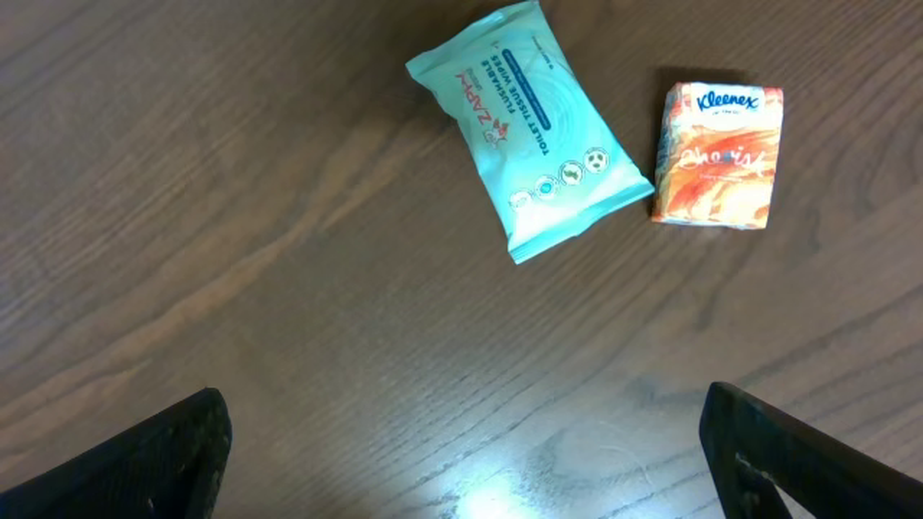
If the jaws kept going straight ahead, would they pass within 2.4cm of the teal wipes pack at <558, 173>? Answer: No.
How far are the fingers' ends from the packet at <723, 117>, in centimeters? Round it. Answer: Around 23cm.
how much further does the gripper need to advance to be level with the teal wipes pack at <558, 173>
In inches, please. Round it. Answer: Around 7in.
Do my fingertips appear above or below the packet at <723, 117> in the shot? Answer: Below.
